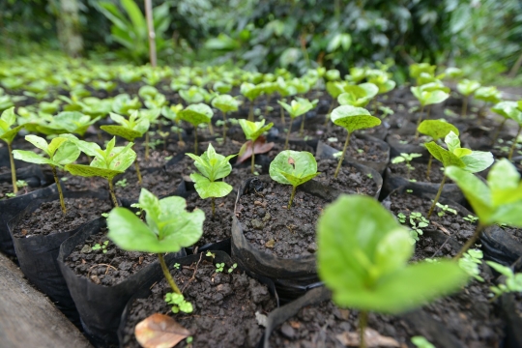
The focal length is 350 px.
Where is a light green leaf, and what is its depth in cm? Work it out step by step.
Location: (354, 118)
Endpoints: (332, 114), (380, 122)
Apparent span = sqrt((380 - 332)^2 + (122 - 114)^2) = 49 px
Actual span: about 4.4 cm
Depth = focal length * actual span / apparent span = 350 * 4.4 / 49 = 31.4 cm
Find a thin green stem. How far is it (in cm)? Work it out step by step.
Location: (13, 169)
Endpoints: (8, 142), (15, 193)
Apparent span = sqrt((15 - 8)^2 + (193 - 142)^2) = 51 px
Actual span: about 5.6 cm
Depth = focal length * actual span / apparent span = 350 * 5.6 / 51 = 38.4 cm
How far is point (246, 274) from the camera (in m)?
0.29
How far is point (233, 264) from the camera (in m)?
0.29
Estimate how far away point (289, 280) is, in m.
0.27
